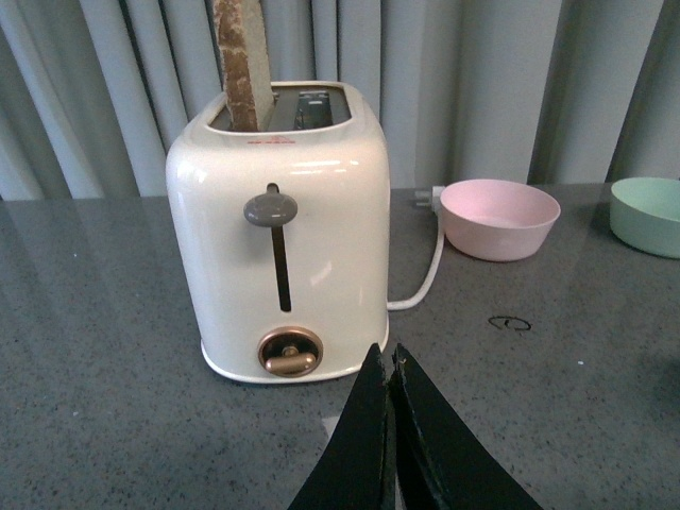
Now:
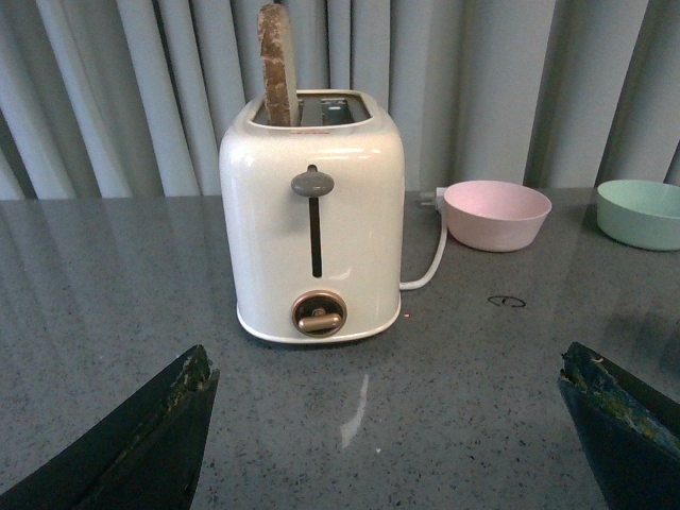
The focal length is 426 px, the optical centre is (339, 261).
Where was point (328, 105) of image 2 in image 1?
[308, 99]
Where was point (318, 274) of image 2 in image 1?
[287, 309]
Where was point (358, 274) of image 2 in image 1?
[335, 307]
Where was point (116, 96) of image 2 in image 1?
[80, 87]
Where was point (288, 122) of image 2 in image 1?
[254, 124]
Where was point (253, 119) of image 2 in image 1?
[211, 122]
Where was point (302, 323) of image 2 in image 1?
[269, 365]
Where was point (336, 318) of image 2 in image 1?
[309, 358]
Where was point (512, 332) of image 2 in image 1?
[516, 362]
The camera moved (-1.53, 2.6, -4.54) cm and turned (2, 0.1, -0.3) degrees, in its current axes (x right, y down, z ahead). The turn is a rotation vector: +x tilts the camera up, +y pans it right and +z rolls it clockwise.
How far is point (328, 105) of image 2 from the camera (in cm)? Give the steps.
Match in image 1: (308, 99)
Lens distortion: small
Without the rotation = (308, 99) rotated by (-2, -0.1, 0.3) degrees = (308, 116)
Shift in x = 308 - 328 = -20 px
Pixels from centre = 308 - 339 = -31 px
Depth = (focal length · move right - pixels from centre · move ahead) / shift = (426 · (-1.53) - (-31) · (-4.54)) / (-20) = (-651.78 - 140.74) / (-20) = -792.52 / (-20) = 39.6 cm
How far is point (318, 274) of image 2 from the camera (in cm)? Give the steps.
Match in image 1: (287, 309)
Lens distortion: small
Without the rotation = (287, 309) rotated by (-2, -0.1, 0.3) degrees = (286, 324)
Shift in y = 324 - 274 = 50 px
Pixels from centre = 324 - 261 = 63 px
Depth = (focal length · move down - pixels from centre · move ahead) / shift = (426 · 2.6 - 63 · (-4.54)) / 50 = (1107.6 - (-286.02)) / 50 = 1393.62 / 50 = 27.9 cm
